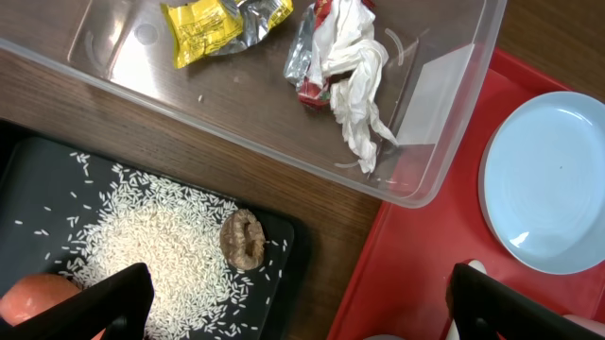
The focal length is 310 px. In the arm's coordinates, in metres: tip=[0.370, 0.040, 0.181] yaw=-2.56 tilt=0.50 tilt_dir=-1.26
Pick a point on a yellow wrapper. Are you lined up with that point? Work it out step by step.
Yellow wrapper: at (204, 22)
Where the gripper would land: (271, 211)
Gap right in the image ≈ -0.059 m
Gap up in the image ≈ 0.158 m
Image right, in the arm's axes = (cos(yaw), sin(yaw)) = (cos(-2.56), sin(-2.56)) = (-0.836, -0.549)
Image up, in the arm's axes = (-sin(yaw), cos(yaw)) = (0.549, -0.836)
Move = gap right × image right + gap up × image up = -0.059 × (-0.836, -0.549) + 0.158 × (0.549, -0.836) = (0.136, -0.100) m
Target = tip + move = (0.370, 0.040) + (0.136, -0.100) = (0.506, -0.060) m
Distance to move = √(0.136² + (-0.100)²) = 0.169 m
Lined up (within 0.02 m)? 0.169 ≥ 0.02, so no
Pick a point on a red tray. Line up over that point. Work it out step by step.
Red tray: at (423, 239)
Where the gripper would land: (271, 211)
Gap right in the image ≈ 0.151 m
Gap up in the image ≈ -0.029 m
Image right, in the arm's axes = (cos(yaw), sin(yaw)) = (cos(-2.56), sin(-2.56)) = (-0.836, -0.549)
Image up, in the arm's axes = (-sin(yaw), cos(yaw)) = (0.549, -0.836)
Move = gap right × image right + gap up × image up = 0.151 × (-0.836, -0.549) + (-0.029) × (0.549, -0.836) = (-0.142, -0.059) m
Target = tip + move = (0.370, 0.040) + (-0.142, -0.059) = (0.228, -0.019) m
Distance to move = √((-0.142)² + (-0.059)²) = 0.154 m
Already lined up (within 0.02 m)? 0.154 ≥ 0.02, so no
